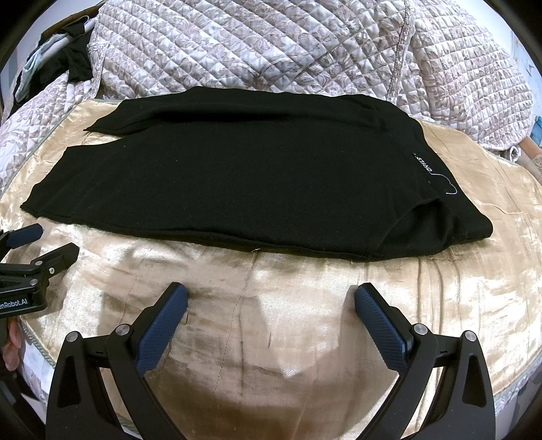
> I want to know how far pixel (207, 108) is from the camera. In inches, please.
I'd estimate 9.4 inches.
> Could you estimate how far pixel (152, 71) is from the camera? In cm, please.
The camera is 33.4 centimetres from pixel (152, 71).
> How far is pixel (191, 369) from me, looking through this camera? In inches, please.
The depth is 3.1 inches.
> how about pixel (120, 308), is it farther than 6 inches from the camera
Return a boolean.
false
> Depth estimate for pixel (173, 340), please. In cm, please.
It's 8.7 centimetres away.
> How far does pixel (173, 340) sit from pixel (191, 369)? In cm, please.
My estimate is 1.8 centimetres.
